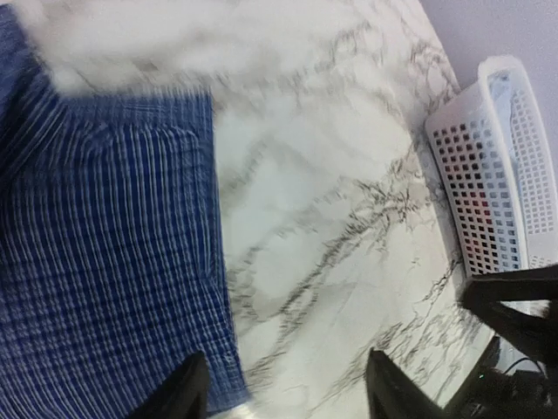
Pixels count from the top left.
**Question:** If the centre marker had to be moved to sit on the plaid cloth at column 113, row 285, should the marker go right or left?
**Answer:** Left

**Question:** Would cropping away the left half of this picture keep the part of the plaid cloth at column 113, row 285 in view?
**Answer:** No

